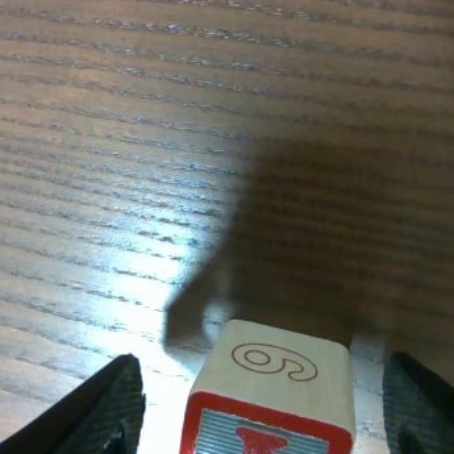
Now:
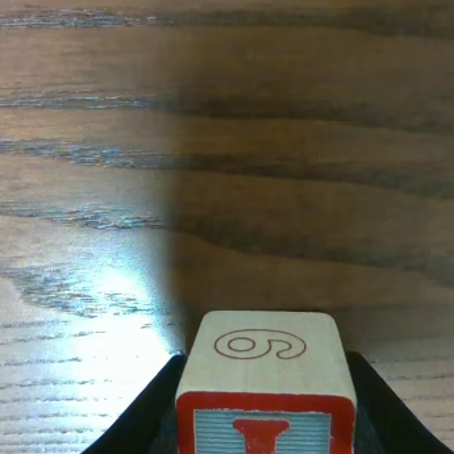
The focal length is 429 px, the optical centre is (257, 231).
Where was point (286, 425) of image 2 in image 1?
moved
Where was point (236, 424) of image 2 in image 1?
moved
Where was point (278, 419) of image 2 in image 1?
moved
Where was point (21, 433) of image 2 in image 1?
out of view
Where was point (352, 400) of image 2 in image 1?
on the gripper
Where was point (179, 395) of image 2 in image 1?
on the gripper
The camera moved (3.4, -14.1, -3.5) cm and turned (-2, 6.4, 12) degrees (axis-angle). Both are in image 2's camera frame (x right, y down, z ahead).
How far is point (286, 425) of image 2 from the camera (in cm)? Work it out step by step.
In image 1: it moved, so can't triangulate
Depth ≈ 7.0 cm
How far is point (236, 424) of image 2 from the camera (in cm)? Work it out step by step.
In image 1: it moved, so can't triangulate
Depth ≈ 7.0 cm
